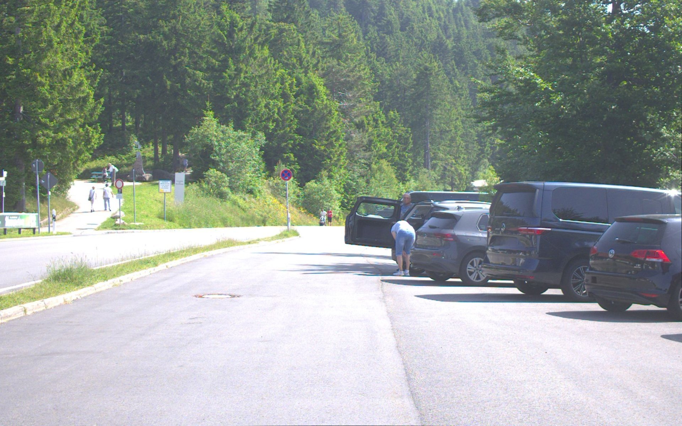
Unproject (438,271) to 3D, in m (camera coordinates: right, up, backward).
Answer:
(1.93, -1.22, -23.66)

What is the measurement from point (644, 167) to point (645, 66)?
7.94ft

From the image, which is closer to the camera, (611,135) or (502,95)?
(611,135)

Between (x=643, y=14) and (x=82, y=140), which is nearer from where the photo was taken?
(x=643, y=14)

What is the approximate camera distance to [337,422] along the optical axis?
27.2 feet

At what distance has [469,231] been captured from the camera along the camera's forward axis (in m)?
22.4

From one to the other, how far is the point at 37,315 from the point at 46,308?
505mm

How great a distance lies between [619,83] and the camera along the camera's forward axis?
29938mm

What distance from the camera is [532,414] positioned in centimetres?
861

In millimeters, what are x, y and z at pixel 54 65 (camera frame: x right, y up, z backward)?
(-15841, 7924, -67784)

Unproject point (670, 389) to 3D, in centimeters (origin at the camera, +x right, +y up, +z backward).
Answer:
(272, -147, -997)

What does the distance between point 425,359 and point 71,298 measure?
25.1ft

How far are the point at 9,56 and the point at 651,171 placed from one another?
47.4 meters

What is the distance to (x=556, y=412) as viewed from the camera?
28.6 ft

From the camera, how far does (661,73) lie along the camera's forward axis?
2815 centimetres

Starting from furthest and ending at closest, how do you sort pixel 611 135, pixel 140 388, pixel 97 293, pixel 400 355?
pixel 611 135, pixel 97 293, pixel 400 355, pixel 140 388

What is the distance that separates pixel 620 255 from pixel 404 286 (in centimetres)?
597

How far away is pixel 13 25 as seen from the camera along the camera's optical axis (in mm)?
68473

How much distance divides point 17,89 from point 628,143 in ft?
175

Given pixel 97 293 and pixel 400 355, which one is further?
pixel 97 293

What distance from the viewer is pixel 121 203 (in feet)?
261

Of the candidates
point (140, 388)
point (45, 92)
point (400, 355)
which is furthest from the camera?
point (45, 92)

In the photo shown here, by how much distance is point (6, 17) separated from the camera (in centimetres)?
6930
